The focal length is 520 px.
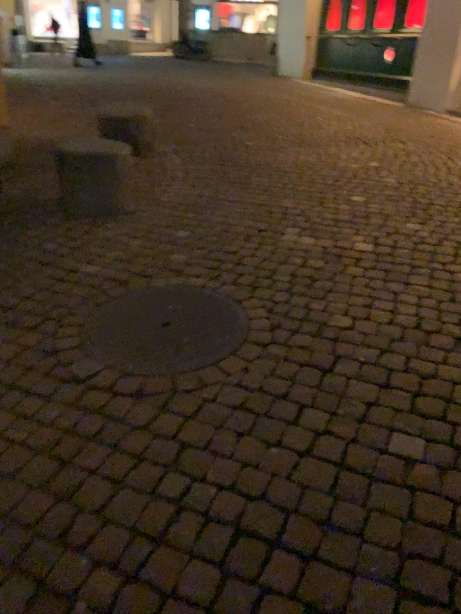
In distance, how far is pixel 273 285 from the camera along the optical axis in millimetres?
2611

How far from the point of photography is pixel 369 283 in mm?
2623

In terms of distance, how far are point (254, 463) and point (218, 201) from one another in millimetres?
2501

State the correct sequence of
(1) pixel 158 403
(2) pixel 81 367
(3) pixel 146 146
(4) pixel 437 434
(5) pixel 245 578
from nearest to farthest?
(5) pixel 245 578
(4) pixel 437 434
(1) pixel 158 403
(2) pixel 81 367
(3) pixel 146 146

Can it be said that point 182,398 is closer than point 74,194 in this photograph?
Yes

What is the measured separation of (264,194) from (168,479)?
2754mm

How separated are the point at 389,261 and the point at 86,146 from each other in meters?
2.13

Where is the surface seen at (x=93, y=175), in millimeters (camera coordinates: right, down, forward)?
(-903, -833, 3422)

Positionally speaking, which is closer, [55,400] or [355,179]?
[55,400]

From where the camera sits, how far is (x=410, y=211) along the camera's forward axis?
3598 millimetres

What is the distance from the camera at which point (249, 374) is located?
197 centimetres

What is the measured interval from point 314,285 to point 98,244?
1.32m

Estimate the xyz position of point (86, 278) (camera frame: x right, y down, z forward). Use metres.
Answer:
(-0.75, -0.12, 2.68)

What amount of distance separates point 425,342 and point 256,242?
1.28 meters

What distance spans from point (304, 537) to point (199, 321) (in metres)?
1.14

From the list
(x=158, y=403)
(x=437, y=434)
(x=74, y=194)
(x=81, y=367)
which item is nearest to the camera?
(x=437, y=434)

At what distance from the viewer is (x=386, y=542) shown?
133 cm

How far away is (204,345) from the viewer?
214cm

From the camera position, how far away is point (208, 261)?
2.87 m

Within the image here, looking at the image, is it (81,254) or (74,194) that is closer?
(81,254)

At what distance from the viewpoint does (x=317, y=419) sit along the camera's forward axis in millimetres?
1737

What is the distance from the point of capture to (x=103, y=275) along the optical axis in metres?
2.70

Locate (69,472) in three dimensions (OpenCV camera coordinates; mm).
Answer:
(-483, 520, 1555)
